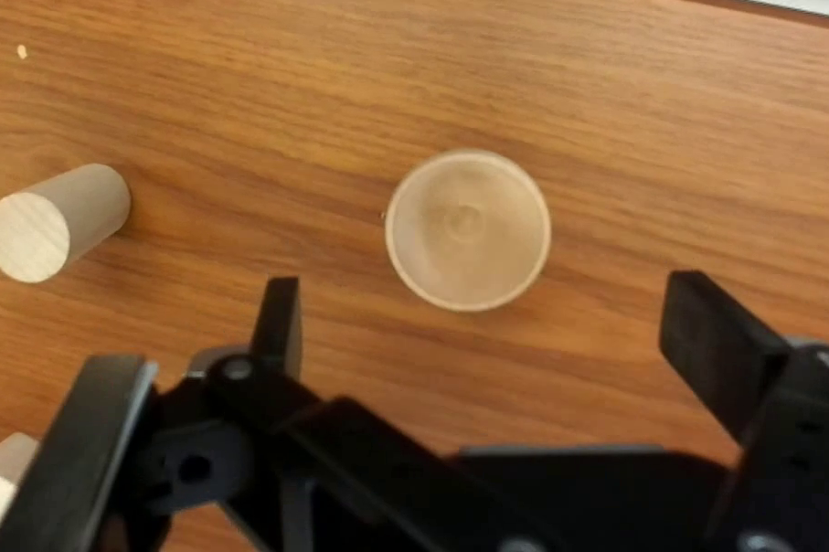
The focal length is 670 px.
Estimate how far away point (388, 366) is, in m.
0.29
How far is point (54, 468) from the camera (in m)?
0.09
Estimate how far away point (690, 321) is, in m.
0.15
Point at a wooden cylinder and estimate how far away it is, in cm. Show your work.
Pixel: (52, 219)
Edge pixels: (39, 183), (77, 258)
Span in pixels = √((77 − 39)² + (258 − 183)²) = 84 px
Physical span ≈ 3.0 cm
Depth = focal length × physical span ÷ span in pixels = 670 × 3.0 ÷ 84 = 23.9 cm
